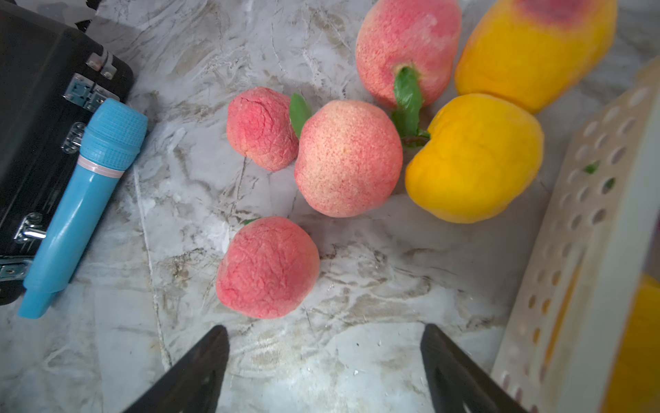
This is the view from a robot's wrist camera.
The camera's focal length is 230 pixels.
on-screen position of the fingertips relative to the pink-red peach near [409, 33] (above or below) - Below.
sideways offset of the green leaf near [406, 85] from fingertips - Right by 2 in.
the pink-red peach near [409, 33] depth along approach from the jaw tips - 4 in.
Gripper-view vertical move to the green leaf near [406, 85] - Up.
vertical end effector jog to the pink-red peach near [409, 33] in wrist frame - Up by 4 in.
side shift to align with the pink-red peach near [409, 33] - Right by 2 in.
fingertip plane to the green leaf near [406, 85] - 4 in.
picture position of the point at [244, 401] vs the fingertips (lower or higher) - Lower.
